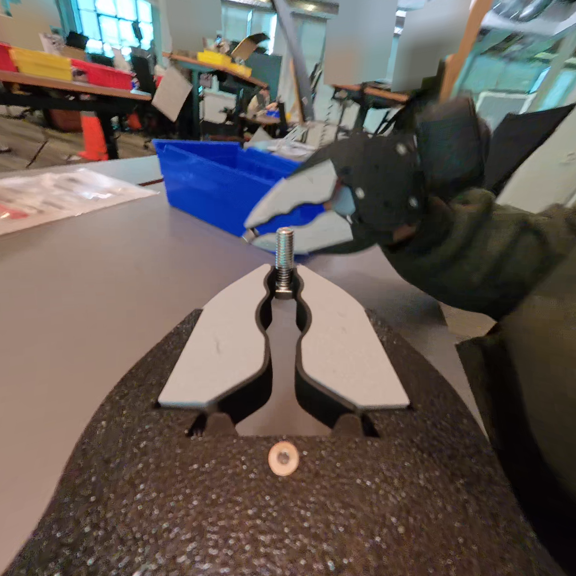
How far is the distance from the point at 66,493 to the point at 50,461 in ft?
0.463

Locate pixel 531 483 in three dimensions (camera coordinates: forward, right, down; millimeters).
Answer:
(197, 192, 153)

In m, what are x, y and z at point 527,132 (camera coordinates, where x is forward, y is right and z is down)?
(0.894, 0.858, -0.558)

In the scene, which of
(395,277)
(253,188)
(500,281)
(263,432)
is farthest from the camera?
(395,277)

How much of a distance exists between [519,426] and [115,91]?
2354 millimetres

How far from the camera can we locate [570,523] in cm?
17.6

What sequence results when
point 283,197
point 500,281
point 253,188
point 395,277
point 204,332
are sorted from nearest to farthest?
1. point 204,332
2. point 283,197
3. point 500,281
4. point 253,188
5. point 395,277

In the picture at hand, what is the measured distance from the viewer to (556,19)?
3227 millimetres

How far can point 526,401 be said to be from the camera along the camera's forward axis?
0.201 meters

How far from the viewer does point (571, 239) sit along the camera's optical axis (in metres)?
0.243

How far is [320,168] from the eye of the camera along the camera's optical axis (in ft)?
0.668

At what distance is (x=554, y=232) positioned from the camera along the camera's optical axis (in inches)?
9.61

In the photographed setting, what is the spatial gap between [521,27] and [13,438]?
5.842 meters

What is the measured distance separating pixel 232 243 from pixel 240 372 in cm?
33.7

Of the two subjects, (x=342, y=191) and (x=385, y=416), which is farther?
(x=342, y=191)

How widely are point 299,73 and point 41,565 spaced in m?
1.359

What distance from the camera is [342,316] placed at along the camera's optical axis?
91 mm

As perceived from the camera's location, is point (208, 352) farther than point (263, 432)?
No

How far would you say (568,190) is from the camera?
2.894 meters

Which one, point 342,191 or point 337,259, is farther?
point 337,259

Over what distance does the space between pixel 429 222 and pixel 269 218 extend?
14.8cm

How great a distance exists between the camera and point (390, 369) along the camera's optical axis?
0.072m

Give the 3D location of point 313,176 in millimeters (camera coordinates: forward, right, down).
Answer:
(206, 22, -93)
